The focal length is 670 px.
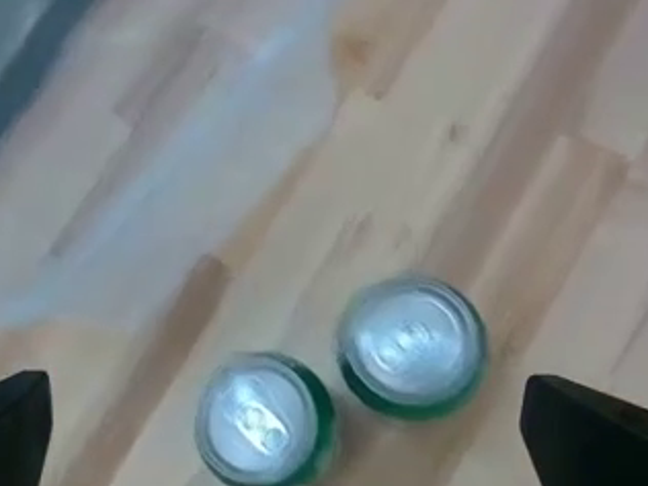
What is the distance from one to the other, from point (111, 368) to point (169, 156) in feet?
0.617

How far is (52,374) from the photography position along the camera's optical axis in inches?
16.93

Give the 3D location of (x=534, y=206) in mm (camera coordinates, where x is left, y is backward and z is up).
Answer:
(-125, -426, 21)

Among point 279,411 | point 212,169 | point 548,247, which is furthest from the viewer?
point 548,247

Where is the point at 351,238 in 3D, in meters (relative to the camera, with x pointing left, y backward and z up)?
(-0.016, -0.434, 0.002)

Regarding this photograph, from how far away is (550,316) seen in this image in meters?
0.405

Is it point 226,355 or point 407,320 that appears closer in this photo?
point 407,320

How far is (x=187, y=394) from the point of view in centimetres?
41.5

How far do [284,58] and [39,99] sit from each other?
26.3 cm

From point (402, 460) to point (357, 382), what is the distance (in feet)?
0.388

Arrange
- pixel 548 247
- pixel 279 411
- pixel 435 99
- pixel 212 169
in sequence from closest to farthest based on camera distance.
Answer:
pixel 279 411
pixel 212 169
pixel 548 247
pixel 435 99

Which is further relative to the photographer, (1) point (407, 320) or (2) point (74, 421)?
(2) point (74, 421)

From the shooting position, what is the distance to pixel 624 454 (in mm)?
87

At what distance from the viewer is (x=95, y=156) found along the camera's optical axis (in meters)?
0.475

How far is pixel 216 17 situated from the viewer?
0.496 meters

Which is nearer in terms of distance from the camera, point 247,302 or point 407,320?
point 407,320

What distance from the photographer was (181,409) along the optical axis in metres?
0.413

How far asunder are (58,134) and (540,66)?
338 mm

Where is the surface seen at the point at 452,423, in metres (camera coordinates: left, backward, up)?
(-0.073, -0.393, -0.105)

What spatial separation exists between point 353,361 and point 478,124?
0.710 ft

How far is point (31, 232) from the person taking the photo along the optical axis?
1.519ft

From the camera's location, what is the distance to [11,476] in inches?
3.31

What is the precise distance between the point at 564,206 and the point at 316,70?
0.169m
